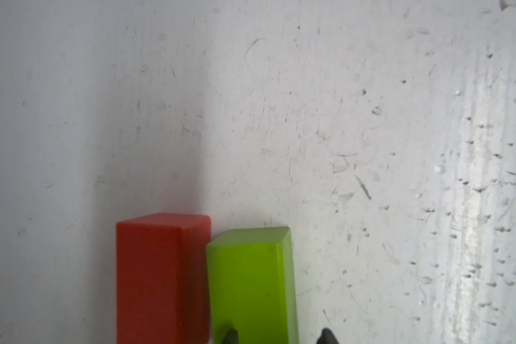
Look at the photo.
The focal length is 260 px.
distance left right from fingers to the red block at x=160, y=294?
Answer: 0.046 metres to the left
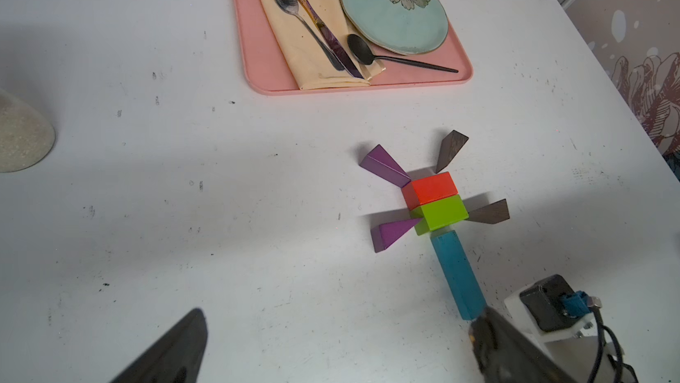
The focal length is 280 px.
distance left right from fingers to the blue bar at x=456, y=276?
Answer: 0.137 metres to the right
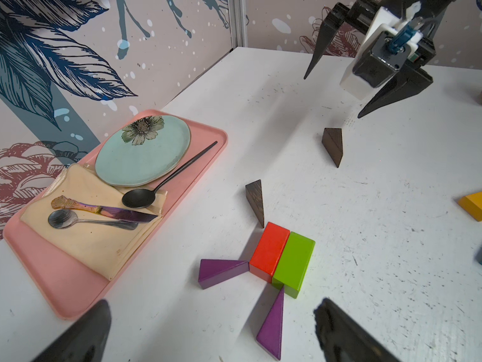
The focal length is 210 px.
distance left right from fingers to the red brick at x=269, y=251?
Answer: 0.069 metres to the right
